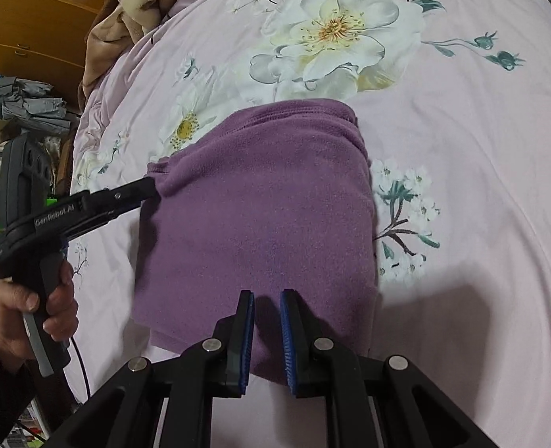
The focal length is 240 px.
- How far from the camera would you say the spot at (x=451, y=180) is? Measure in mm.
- 117 millimeters
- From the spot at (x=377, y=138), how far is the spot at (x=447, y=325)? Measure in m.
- 0.127 meters
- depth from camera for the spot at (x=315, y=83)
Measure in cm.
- 18.3 centimeters
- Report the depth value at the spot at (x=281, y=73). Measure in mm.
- 204 millimeters
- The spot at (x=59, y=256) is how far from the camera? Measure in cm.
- 15.0 centimeters
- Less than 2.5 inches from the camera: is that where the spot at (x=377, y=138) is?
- No
